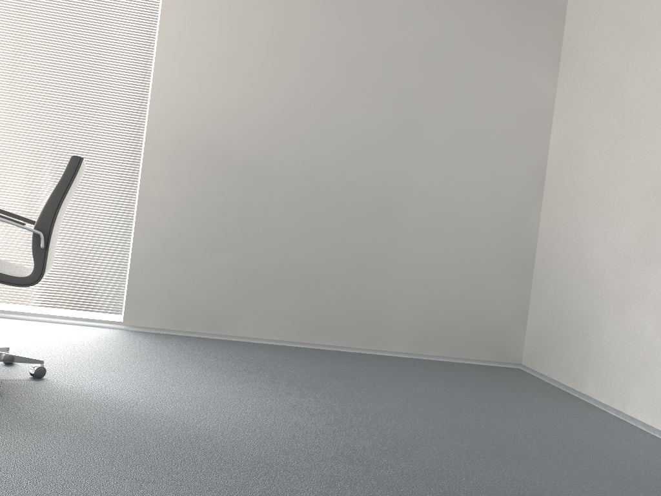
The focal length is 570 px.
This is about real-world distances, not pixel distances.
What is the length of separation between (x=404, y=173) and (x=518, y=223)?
1013 mm

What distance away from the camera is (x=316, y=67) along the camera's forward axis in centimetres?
430

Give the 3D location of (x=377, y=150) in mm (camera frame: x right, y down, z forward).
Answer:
(363, -749, 4383)

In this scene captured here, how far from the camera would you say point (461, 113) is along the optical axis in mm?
4470

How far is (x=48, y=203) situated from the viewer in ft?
8.13

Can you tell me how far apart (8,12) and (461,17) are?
3326 millimetres

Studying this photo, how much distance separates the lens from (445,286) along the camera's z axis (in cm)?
449

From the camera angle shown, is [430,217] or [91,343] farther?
[430,217]

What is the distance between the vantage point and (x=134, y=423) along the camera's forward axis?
7.41 ft

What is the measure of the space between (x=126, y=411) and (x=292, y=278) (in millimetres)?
2063

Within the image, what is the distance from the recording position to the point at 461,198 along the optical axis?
4.49 metres

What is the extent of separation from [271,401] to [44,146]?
2652 mm

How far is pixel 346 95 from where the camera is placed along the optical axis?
434cm

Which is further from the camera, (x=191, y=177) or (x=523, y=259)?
(x=523, y=259)

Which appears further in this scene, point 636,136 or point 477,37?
point 477,37

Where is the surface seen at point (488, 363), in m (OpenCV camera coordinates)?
(1.25, 0.91, 4.53)

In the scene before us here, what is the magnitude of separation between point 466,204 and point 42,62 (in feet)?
10.8

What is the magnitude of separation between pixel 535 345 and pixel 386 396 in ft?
5.88

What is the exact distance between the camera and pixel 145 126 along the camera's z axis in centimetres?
427

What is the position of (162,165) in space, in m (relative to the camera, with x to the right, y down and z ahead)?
(-1.22, -0.60, 4.16)

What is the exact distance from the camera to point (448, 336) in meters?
4.50
